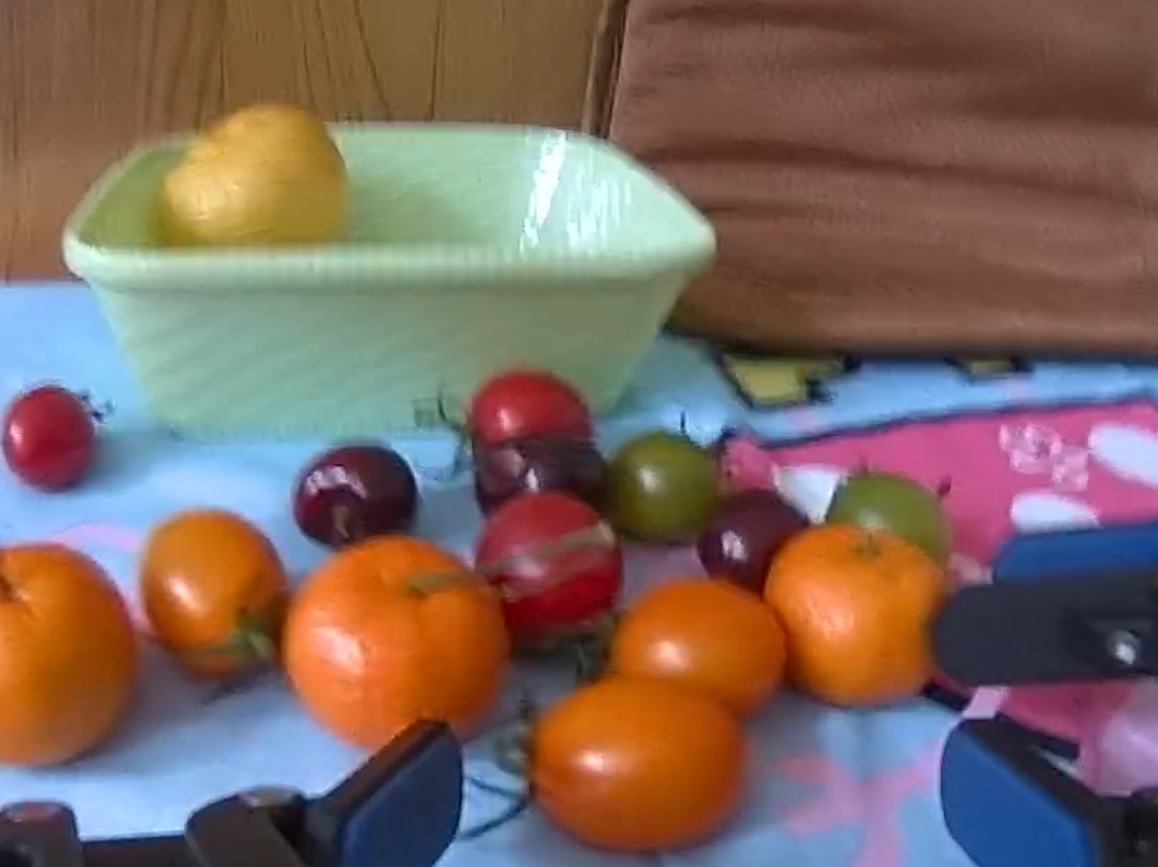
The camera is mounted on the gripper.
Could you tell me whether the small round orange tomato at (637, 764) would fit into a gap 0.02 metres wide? No
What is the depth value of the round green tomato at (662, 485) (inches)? Its depth is about 9.4 inches.
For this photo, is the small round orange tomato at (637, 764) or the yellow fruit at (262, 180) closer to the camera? Should be the small round orange tomato.
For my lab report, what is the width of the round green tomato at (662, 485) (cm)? Maybe 2.6 centimetres.
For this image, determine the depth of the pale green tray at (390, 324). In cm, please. About 24.8 centimetres from the camera.
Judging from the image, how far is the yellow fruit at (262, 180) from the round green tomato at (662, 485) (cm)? It comes to 17.4 centimetres.
